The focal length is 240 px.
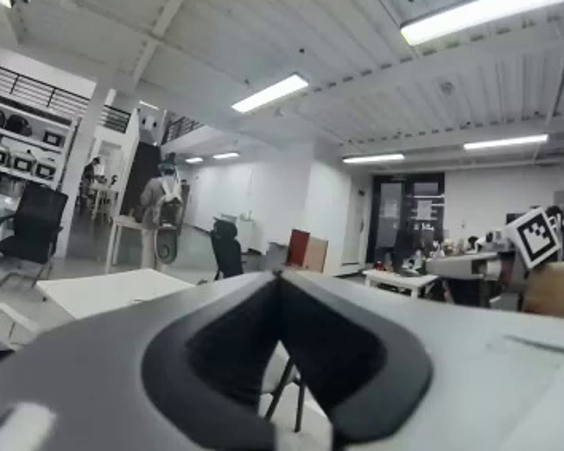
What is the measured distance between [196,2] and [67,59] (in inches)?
100.26

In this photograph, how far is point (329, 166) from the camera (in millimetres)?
4765

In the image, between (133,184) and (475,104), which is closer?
(475,104)

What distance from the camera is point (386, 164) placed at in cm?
517.1

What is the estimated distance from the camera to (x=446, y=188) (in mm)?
4657

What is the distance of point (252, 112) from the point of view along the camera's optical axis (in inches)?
148.96

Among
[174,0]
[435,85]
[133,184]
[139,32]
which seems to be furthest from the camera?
[133,184]

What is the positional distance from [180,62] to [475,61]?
10.880 ft

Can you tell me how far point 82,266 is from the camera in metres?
2.731

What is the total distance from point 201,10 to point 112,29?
1291 mm

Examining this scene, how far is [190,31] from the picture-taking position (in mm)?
1813

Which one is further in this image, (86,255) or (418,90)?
(86,255)

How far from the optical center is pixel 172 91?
3282 millimetres

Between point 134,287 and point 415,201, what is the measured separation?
5.463 m

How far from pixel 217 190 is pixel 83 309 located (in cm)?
576.6

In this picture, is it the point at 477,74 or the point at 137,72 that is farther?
the point at 137,72

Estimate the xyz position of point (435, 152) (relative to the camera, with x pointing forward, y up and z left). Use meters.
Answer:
(3.944, 1.220, -2.907)

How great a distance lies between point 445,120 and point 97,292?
4.189 meters

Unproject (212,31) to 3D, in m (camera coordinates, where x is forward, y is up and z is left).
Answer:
(1.806, 1.901, 0.699)

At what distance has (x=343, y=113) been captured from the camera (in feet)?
10.863

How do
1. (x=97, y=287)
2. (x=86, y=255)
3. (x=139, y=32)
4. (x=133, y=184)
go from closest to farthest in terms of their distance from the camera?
(x=97, y=287), (x=139, y=32), (x=86, y=255), (x=133, y=184)

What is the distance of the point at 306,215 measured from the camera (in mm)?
4543

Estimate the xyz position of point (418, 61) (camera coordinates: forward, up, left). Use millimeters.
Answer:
(1807, 1516, -1387)
